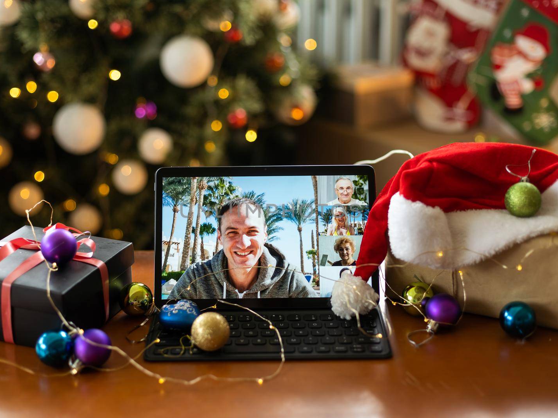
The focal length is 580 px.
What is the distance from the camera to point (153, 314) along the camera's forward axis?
2.75 feet

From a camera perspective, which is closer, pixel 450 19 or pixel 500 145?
pixel 500 145

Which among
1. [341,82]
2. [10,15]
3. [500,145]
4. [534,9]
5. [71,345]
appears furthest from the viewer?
[341,82]

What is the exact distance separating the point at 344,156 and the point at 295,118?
1.04 ft

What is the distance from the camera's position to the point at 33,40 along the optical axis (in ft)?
5.22

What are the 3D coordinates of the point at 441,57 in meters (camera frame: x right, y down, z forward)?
(0.60, -0.56, 2.17)

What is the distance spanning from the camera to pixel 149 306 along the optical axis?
0.83m

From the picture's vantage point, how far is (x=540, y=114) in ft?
6.42

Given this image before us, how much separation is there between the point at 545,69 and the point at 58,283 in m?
1.71

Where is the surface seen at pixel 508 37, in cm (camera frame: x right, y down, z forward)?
(76, -57, 195)

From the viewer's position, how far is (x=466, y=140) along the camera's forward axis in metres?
2.04

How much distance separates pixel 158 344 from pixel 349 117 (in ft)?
5.37

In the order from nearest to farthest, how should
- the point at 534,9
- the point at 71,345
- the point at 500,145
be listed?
the point at 71,345 < the point at 500,145 < the point at 534,9

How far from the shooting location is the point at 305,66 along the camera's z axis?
2.07 m

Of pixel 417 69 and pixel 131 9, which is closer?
pixel 131 9

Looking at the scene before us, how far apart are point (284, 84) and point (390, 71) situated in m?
0.50

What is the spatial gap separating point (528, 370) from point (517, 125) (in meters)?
1.49

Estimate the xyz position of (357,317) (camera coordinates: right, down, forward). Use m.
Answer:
(0.10, 0.14, 0.78)

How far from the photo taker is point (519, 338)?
2.53 feet

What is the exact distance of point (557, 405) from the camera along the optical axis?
64cm

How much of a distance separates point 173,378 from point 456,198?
449mm

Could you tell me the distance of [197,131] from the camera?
1.82m

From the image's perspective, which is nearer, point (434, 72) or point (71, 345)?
point (71, 345)
